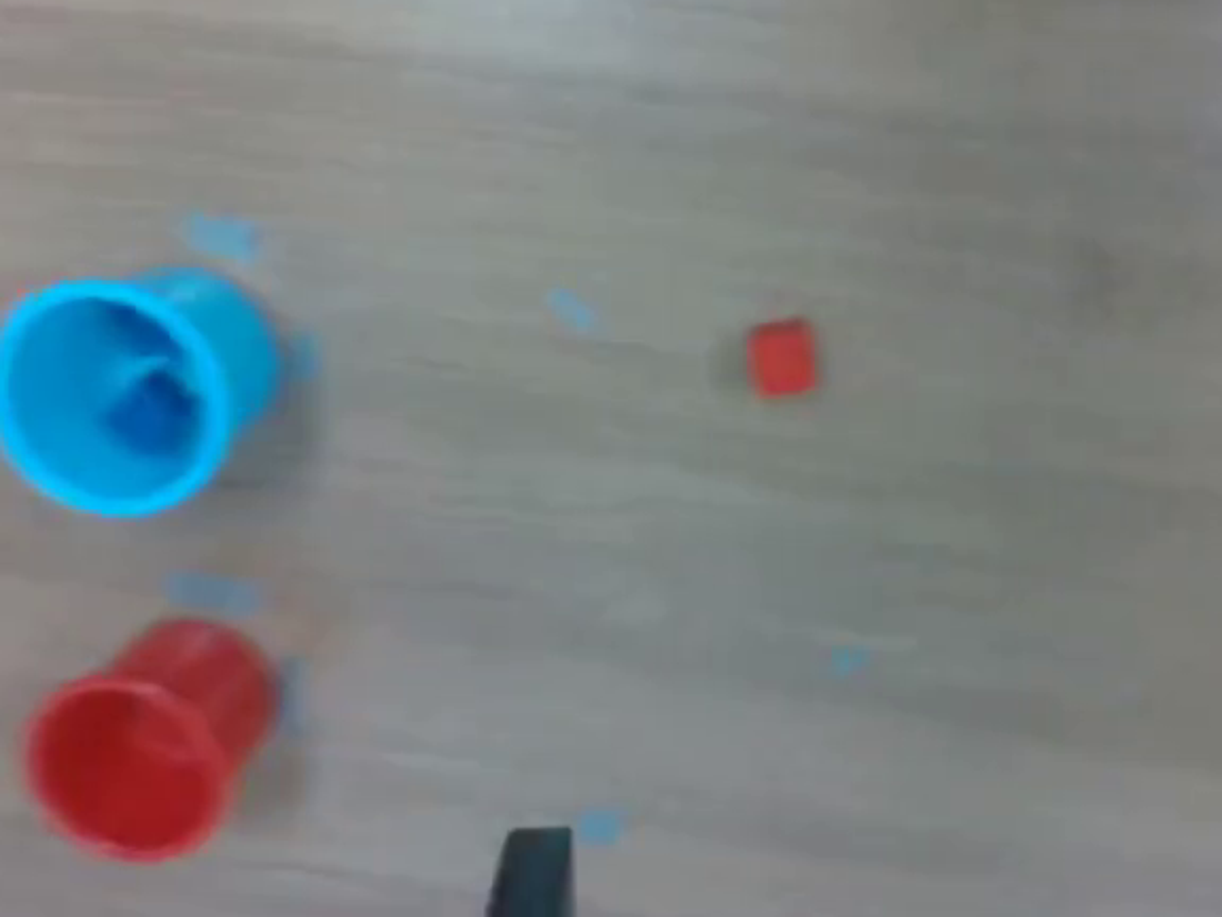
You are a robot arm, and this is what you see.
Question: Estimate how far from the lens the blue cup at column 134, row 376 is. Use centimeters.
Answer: Close to 59 centimeters.

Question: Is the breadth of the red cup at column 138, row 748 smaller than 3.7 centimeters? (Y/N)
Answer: N.

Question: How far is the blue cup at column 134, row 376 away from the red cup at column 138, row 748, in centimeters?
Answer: Around 19 centimeters.

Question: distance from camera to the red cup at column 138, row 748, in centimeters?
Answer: 65 centimeters, roughly.

